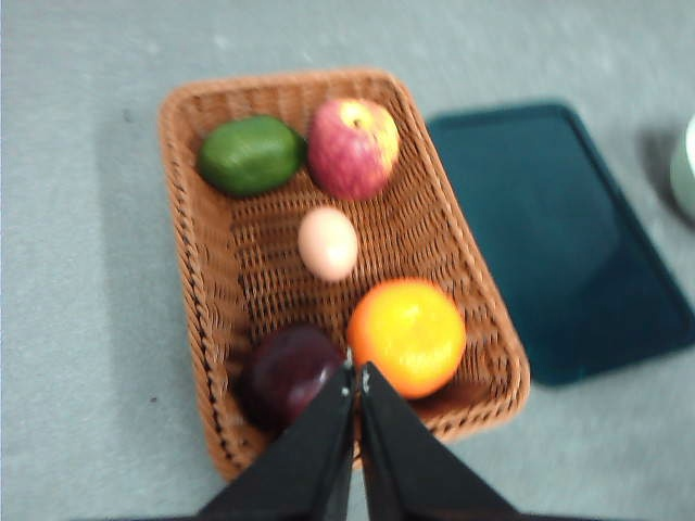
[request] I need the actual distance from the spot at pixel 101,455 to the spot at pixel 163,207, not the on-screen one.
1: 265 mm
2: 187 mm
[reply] 2
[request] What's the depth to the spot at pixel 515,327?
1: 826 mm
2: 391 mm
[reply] 2
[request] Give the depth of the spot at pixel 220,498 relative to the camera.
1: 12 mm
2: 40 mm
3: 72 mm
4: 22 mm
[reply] 3
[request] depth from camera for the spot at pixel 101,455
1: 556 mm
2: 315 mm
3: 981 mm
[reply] 2
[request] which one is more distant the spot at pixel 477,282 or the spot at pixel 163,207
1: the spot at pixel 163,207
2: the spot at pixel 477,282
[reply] 1
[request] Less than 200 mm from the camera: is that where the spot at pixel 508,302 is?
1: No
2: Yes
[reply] 1
